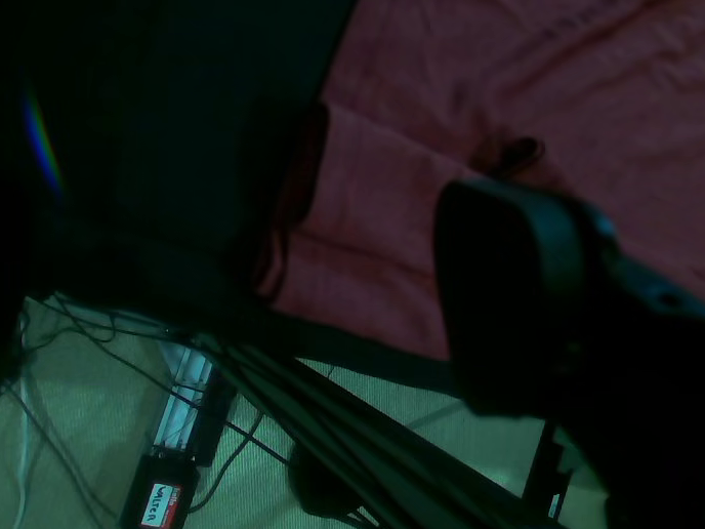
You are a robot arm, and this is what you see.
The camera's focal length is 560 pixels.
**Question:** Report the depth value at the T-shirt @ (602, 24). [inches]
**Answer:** 11

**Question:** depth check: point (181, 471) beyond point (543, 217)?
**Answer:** Yep.

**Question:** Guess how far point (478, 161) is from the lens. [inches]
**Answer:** 10

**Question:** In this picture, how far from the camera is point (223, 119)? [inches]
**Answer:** 8

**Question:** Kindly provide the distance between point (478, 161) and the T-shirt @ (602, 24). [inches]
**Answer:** 4

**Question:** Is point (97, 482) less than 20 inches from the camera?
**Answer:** Nope.

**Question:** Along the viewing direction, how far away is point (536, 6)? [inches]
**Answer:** 11

